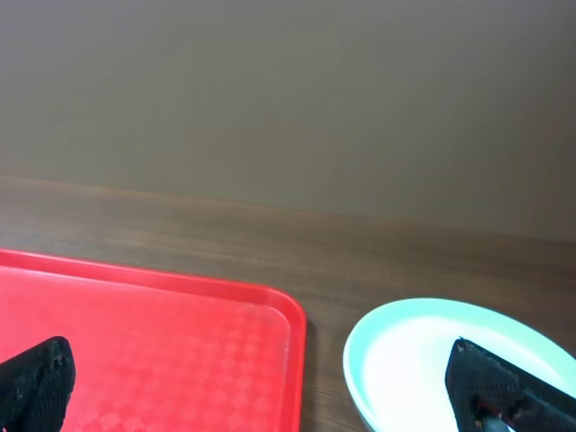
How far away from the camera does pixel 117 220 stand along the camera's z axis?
21.60 inches

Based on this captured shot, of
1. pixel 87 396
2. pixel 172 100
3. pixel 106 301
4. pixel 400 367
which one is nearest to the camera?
pixel 87 396

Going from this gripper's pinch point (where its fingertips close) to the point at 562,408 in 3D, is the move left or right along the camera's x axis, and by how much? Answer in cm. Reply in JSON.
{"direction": "right", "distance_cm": 5.1}

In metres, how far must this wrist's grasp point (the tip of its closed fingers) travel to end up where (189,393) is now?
0.240

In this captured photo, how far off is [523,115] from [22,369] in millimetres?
637

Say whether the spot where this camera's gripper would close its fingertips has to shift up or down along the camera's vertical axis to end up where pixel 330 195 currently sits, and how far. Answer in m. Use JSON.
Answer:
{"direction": "up", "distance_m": 0.068}

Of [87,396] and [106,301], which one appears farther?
[106,301]

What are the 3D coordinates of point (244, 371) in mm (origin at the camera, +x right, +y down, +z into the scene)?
(-37, 131, 325)

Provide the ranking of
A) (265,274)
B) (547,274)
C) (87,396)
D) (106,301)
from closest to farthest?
(87,396)
(106,301)
(265,274)
(547,274)

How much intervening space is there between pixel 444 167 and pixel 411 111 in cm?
10.1

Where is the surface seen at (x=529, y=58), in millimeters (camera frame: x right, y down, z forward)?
(315, -207, 527)

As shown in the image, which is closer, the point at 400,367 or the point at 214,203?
the point at 400,367

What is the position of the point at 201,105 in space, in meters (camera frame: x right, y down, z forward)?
(-0.134, -0.171, 0.590)

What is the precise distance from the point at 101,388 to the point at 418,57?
0.534m

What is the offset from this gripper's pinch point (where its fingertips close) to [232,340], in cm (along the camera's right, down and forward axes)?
(-4.5, 8.0, 26.1)

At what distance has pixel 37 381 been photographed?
7.6 centimetres

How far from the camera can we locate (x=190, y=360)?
0.328 m

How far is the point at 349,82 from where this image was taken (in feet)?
1.828

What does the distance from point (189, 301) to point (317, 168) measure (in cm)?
30.9

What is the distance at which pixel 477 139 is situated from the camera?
0.576 metres

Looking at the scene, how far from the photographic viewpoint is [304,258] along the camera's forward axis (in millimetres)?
505

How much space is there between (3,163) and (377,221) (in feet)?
2.193

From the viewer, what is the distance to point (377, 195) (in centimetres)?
62.4

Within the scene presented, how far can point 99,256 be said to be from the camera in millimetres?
460

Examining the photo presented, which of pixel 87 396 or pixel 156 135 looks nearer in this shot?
pixel 87 396

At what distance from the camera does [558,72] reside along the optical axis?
0.532 meters

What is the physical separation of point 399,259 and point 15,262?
46.8cm
